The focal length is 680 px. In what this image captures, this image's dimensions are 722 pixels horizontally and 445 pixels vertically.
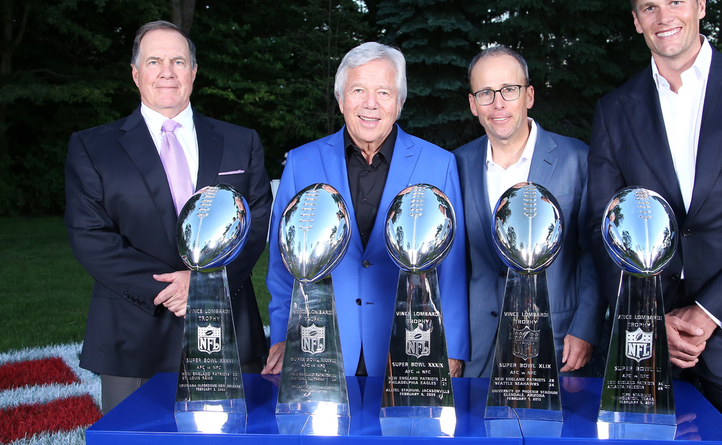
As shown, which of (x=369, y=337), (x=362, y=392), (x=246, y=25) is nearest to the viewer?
(x=362, y=392)

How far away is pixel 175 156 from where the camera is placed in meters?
2.47

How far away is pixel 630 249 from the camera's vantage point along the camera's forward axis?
1570 mm

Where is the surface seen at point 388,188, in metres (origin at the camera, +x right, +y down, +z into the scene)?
(0.09, -0.12, 2.31)

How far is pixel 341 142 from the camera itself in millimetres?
2426

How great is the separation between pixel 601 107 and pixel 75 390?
3980mm

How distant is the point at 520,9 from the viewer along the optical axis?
14941 millimetres

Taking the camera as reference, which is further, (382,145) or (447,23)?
(447,23)

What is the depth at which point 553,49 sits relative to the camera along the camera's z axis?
49.9 ft

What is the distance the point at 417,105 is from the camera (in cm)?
1461

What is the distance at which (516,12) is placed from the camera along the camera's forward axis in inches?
583

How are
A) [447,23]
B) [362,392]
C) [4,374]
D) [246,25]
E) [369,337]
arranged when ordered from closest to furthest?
[362,392] → [369,337] → [4,374] → [447,23] → [246,25]

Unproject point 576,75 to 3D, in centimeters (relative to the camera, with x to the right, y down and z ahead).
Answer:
(490, -334, 1518)

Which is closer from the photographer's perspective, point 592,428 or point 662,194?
point 592,428

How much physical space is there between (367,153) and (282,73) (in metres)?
14.7

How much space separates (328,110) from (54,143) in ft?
20.2

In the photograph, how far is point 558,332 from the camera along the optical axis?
7.87ft

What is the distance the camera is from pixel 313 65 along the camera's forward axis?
16.2m

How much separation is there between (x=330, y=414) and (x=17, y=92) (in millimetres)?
14043

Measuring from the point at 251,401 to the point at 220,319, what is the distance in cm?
28

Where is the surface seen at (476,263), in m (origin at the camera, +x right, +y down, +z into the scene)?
(0.43, 0.15, 2.48)

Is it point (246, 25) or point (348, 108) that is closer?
point (348, 108)

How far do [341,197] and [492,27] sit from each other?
14263 mm
